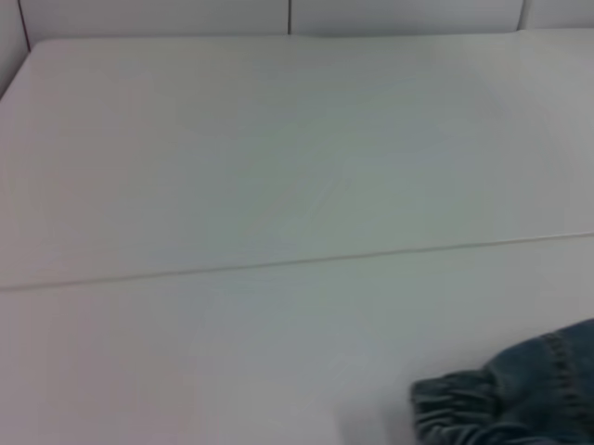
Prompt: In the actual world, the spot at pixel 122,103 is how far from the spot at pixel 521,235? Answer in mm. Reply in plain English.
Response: The distance of the spot at pixel 122,103 from the spot at pixel 521,235 is about 478 mm.

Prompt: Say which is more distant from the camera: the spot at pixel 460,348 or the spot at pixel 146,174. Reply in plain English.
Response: Out of the spot at pixel 460,348 and the spot at pixel 146,174, the one further from the camera is the spot at pixel 146,174.

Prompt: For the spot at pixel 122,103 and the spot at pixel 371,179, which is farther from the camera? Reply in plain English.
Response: Of the spot at pixel 122,103 and the spot at pixel 371,179, the one with the larger depth is the spot at pixel 122,103.

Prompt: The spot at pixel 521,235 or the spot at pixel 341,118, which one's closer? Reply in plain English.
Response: Of the spot at pixel 341,118 and the spot at pixel 521,235, the camera is closer to the spot at pixel 521,235.

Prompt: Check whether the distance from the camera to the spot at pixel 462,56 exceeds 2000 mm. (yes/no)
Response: No.

